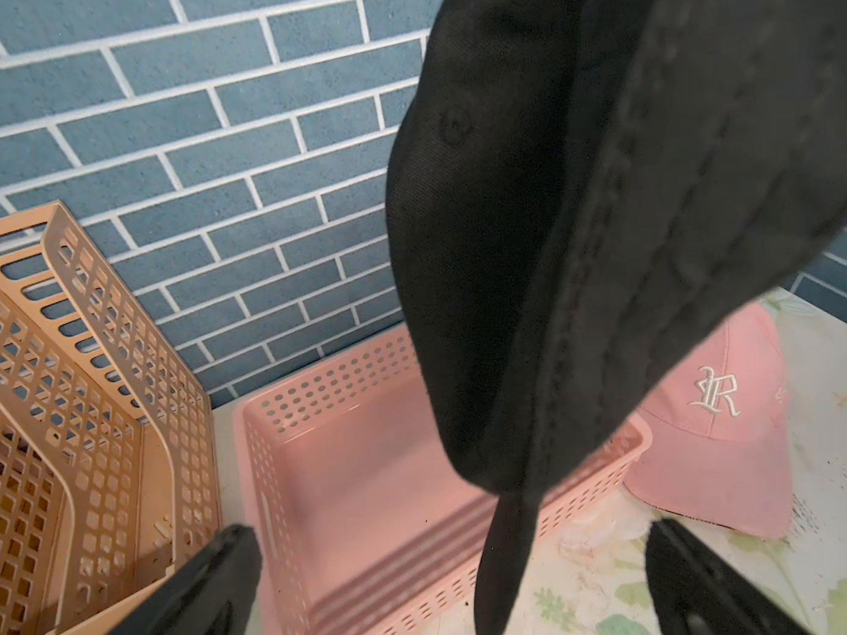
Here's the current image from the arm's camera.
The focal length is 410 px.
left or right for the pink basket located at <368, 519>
Left
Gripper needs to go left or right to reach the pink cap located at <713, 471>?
Right
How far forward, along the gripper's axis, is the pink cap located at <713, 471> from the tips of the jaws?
21.9 cm
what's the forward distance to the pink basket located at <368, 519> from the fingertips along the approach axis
21.3 cm
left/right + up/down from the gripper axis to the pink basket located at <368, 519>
8.3 cm to the left / 28.8 cm down
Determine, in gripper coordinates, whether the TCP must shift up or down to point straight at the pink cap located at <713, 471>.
Down
